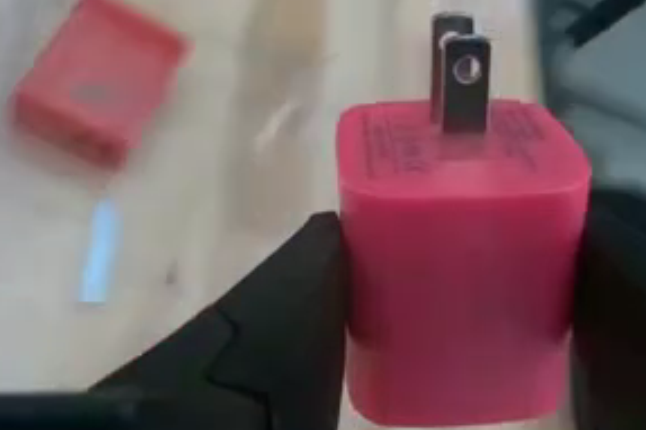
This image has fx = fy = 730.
Input: The prongs is how far from the camera (centimetres)?
Output: 10.3 cm
Input: how long is the red plug block actually, not in the image
In centimetres, please.
Output: 5.9 cm
Input: What's the actual width across the red plug block (centimetres)?
Output: 3.2 cm
